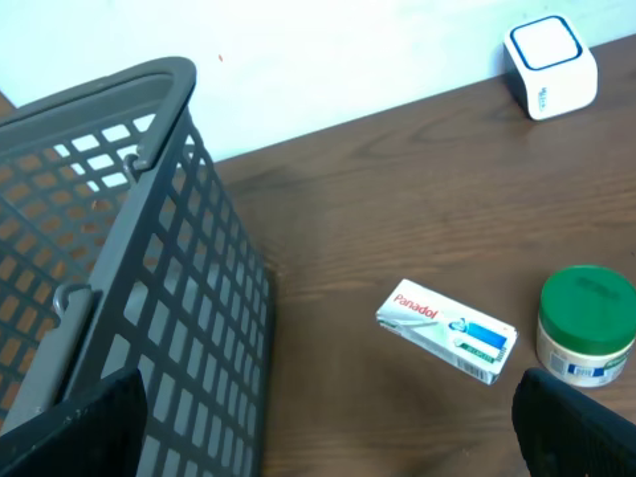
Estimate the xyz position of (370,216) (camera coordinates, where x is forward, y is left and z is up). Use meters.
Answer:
(0.556, -0.068, 0.028)

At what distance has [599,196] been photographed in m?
0.46

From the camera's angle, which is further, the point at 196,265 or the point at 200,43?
the point at 200,43

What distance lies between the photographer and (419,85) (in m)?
0.68

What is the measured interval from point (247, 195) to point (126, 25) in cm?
28.9

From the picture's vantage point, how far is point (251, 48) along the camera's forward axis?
633 millimetres

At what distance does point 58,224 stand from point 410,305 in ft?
1.25

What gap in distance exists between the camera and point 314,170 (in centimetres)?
66.1

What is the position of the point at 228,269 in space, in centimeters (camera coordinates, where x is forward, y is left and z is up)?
(36.9, 7.6, -2.6)

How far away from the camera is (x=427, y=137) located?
62.4 centimetres

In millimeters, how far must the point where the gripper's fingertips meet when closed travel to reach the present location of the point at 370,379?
336

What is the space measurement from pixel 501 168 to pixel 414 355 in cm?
27.3

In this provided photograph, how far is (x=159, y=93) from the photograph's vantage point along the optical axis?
1.163ft

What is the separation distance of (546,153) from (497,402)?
325 mm

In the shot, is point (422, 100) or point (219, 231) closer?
point (219, 231)

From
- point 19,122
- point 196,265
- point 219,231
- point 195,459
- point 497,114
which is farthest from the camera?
point 497,114

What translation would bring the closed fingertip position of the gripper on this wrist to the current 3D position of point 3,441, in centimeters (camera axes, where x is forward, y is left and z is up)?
(-3.1, 4.8, 0.4)

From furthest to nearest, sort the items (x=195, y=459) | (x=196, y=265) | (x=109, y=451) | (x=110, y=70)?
(x=110, y=70), (x=196, y=265), (x=195, y=459), (x=109, y=451)

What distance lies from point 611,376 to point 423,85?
0.50 meters

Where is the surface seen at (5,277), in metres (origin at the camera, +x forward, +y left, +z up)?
(0.443, 0.317, -0.040)

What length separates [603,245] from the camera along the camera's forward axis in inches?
16.62

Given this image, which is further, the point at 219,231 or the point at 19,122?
the point at 19,122

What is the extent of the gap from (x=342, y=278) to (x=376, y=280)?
0.04 meters

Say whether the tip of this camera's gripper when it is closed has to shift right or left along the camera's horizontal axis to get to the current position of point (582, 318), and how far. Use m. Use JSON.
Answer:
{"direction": "right", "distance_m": 0.187}

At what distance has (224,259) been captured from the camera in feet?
1.20

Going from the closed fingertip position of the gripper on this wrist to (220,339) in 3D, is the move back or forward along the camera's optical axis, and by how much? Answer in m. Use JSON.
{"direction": "forward", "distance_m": 0.238}

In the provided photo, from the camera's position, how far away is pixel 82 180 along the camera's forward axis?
0.43 m
